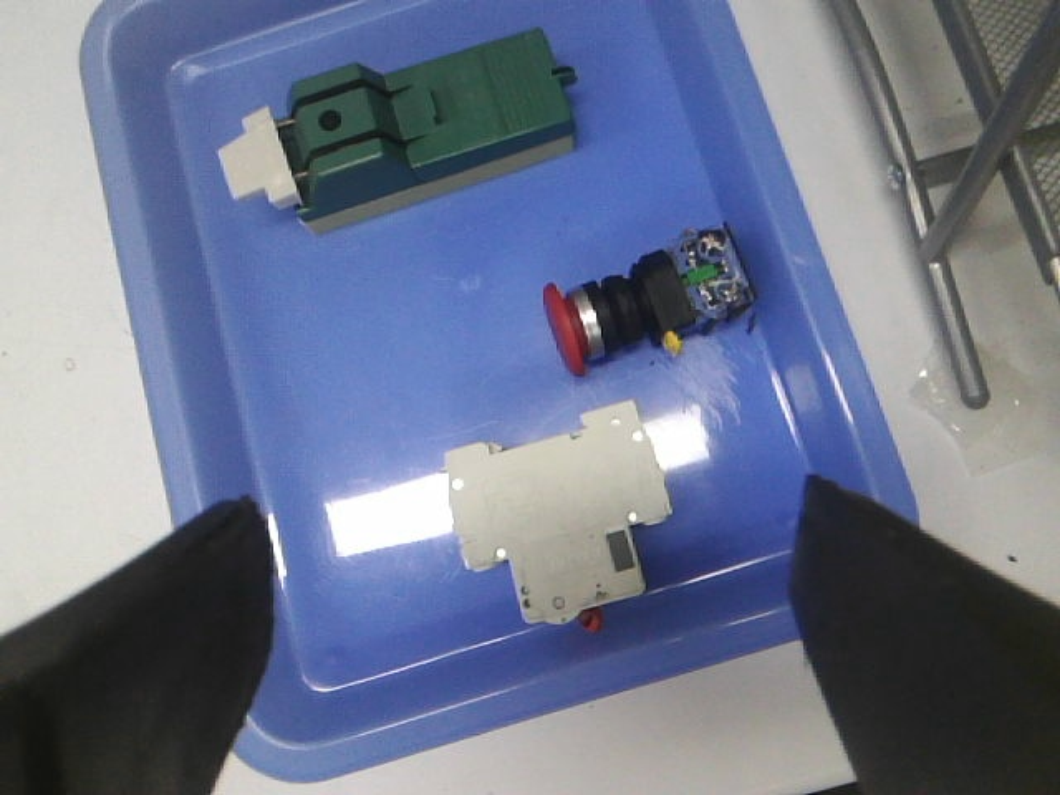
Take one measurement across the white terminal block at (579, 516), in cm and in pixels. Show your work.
Real span ~ 7.8 cm
Opposite edges: (461, 550), (668, 491)
Span in pixels = sqrt((668 - 461)**2 + (550 - 491)**2) = 215 px
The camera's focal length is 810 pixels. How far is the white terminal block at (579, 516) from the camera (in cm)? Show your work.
Depth = focal length * real span / span in pixels = 810 * 7.8 / 215 = 29.4 cm
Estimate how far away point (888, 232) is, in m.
0.34
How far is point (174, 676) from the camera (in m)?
0.08
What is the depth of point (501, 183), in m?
0.36
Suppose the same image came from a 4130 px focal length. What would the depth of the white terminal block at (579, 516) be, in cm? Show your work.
Depth = focal length * real span / span in pixels = 4130 * 7.8 / 215 = 149.8 cm
